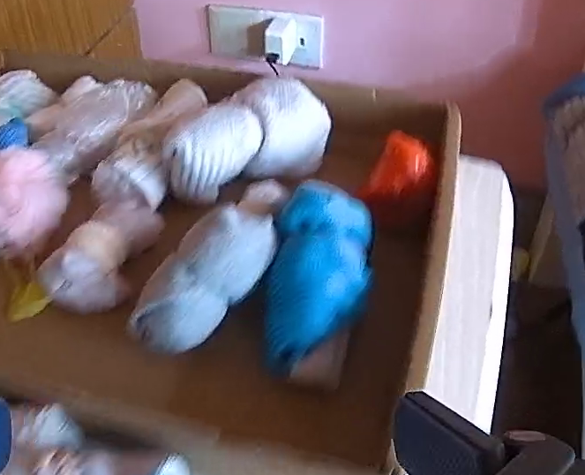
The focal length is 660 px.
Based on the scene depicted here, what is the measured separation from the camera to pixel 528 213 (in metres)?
1.001

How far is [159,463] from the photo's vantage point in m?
0.214

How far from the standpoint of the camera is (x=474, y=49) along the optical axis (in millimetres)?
869

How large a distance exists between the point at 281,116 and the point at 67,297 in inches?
5.72

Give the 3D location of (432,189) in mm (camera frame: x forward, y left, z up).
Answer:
(323, -70, 24)

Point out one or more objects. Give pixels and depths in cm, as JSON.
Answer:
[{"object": "table", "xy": [482, 214], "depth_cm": 37.5}]

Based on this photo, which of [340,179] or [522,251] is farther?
[522,251]

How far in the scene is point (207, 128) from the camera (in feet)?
1.090

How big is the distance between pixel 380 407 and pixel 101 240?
15.1 centimetres

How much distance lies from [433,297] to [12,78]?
1.005 ft

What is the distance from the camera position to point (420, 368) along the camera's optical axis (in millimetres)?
237

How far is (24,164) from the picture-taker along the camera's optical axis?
12.73 inches

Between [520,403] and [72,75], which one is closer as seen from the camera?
[72,75]

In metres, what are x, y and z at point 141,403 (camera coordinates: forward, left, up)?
(0.277, 0.065, -0.073)

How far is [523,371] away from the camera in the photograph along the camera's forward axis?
896mm

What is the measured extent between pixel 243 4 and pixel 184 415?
2.472ft

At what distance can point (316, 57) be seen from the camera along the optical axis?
938 millimetres

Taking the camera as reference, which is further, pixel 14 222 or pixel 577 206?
pixel 577 206
